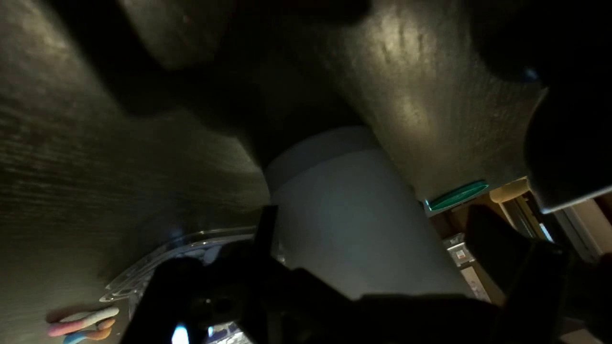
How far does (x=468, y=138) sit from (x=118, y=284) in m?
0.266

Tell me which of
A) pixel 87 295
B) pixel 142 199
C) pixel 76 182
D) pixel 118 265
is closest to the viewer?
pixel 76 182

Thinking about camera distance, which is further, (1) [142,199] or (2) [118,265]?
(2) [118,265]

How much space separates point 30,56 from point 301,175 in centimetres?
9.5

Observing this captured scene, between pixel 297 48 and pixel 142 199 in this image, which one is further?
pixel 142 199

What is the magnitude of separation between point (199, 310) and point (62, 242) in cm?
9.2

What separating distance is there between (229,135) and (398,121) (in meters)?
0.087

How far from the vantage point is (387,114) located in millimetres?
161

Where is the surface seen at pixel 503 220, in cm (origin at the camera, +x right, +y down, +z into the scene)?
(7.6, 1.8, 13.6)

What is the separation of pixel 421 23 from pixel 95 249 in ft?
0.600

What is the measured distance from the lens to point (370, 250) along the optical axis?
128 millimetres

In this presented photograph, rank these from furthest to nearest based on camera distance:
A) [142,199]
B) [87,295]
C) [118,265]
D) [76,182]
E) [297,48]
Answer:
[87,295] → [118,265] → [142,199] → [76,182] → [297,48]

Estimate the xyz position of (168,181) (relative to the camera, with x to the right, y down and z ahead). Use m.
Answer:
(-0.057, 0.003, 0.142)

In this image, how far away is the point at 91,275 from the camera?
0.713 ft

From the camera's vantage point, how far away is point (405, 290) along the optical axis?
0.402 ft

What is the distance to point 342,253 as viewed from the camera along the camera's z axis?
5.12 inches

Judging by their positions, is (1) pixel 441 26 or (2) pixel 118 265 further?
(2) pixel 118 265

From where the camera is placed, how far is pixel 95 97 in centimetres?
8.8

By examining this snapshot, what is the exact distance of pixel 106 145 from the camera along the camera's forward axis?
107 mm

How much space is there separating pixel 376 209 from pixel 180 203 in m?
0.093

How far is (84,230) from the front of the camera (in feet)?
0.508

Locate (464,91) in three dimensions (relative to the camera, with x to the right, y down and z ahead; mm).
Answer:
(75, -40, 169)

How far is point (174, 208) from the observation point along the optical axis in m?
0.169
